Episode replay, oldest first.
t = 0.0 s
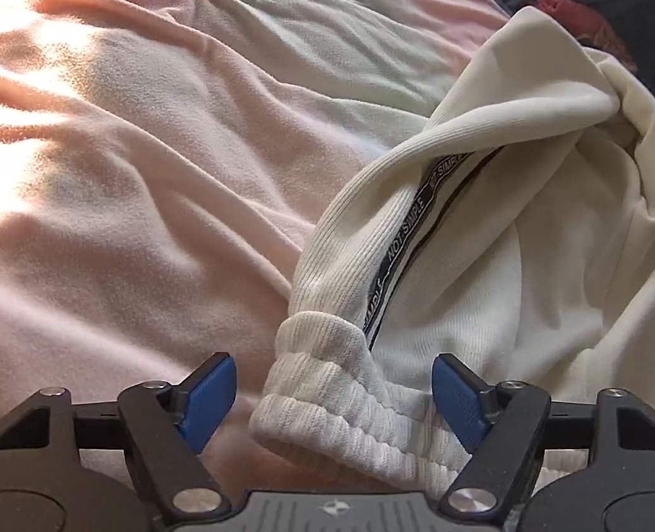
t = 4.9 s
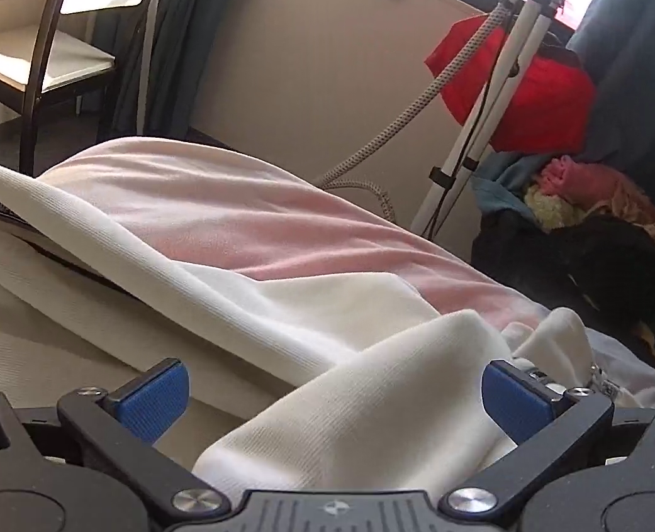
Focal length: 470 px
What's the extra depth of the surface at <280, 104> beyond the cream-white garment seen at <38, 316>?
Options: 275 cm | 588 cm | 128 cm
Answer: 128 cm
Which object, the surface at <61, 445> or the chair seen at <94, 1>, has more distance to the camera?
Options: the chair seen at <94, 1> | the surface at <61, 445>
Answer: the chair seen at <94, 1>
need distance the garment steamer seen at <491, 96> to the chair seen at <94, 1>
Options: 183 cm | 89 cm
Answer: 89 cm
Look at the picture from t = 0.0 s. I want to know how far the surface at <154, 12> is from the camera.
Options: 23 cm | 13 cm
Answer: 23 cm
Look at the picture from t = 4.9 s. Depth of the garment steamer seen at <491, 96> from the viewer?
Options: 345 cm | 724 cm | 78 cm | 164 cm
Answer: 78 cm
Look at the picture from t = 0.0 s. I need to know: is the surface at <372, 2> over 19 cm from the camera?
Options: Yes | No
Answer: Yes
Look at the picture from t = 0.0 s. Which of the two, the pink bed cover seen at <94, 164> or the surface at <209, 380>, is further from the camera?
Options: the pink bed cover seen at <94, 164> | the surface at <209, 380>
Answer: the pink bed cover seen at <94, 164>
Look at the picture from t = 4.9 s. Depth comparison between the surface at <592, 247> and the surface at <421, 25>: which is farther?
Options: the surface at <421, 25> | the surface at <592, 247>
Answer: the surface at <421, 25>
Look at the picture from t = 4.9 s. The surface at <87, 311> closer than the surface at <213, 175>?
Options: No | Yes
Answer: Yes
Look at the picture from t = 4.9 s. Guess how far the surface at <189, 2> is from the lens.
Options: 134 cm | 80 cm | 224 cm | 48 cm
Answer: 134 cm
